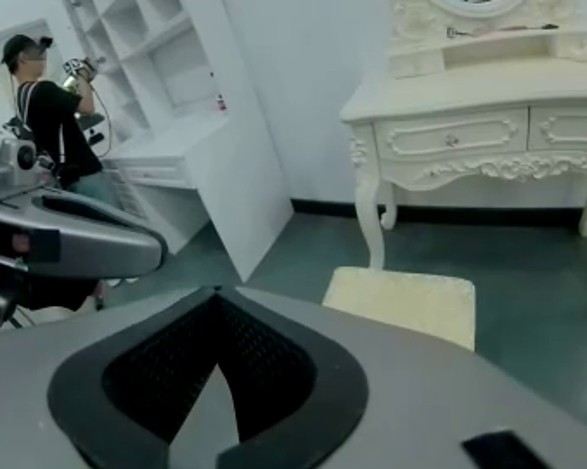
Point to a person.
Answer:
[42, 122]

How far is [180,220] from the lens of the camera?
158.0 centimetres

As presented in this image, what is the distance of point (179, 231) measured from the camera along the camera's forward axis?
5.223 feet

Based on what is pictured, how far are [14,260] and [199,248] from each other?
158.7 centimetres

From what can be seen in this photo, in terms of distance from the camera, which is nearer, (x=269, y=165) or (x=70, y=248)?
(x=70, y=248)

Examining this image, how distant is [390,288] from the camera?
675 mm

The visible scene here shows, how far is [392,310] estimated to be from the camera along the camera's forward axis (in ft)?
2.093

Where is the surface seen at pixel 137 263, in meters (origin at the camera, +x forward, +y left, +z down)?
(0.117, 0.073, 0.018)

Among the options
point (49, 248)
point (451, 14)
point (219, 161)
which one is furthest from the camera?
point (219, 161)

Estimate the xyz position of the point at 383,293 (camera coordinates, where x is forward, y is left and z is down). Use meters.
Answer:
(0.672, -0.217, 0.145)

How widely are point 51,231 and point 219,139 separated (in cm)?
104.0

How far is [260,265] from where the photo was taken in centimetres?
141.5

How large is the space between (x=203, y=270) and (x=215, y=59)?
3.700 ft

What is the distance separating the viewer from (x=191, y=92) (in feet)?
4.004

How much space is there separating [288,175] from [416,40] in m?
0.872

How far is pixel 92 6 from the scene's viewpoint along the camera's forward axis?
0.865 m

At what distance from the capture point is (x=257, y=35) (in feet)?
2.915

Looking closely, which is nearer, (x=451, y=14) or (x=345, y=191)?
(x=451, y=14)
